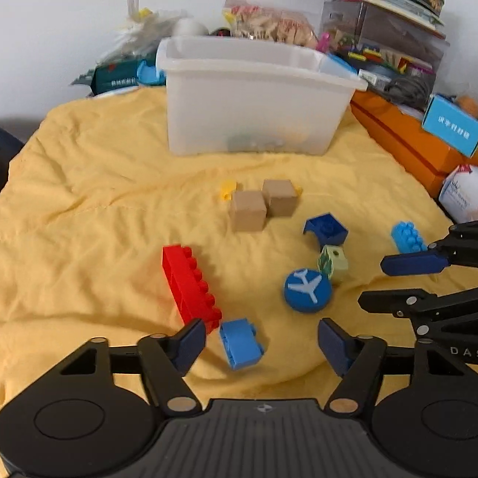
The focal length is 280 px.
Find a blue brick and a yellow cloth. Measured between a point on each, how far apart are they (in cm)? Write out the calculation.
Blue brick: pixel (238, 334), depth ≈ 17.7 cm
Yellow cloth: pixel (64, 267), depth ≈ 19.2 cm
Gap across the image ≈ 16.0 cm
Depth gap = 19.2 - 17.7 = 1.5 cm
Total distance = sqrt(gap across the image^2 + depth gap^2) = sqrt(16.0^2 + 1.5^2) = 16.1 cm
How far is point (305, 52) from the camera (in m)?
0.364
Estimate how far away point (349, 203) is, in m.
0.313
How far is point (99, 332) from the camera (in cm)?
15.6
